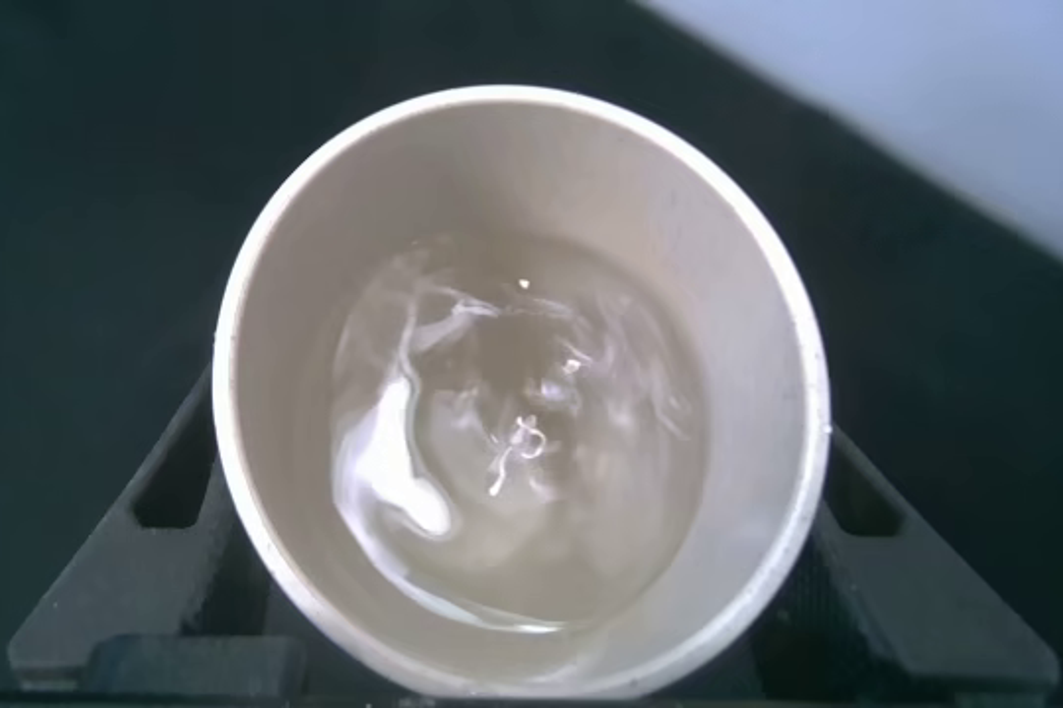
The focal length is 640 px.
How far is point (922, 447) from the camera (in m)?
0.246
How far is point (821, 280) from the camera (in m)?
0.273
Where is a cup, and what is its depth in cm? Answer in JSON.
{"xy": [483, 158], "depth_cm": 9.7}
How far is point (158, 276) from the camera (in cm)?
27.4
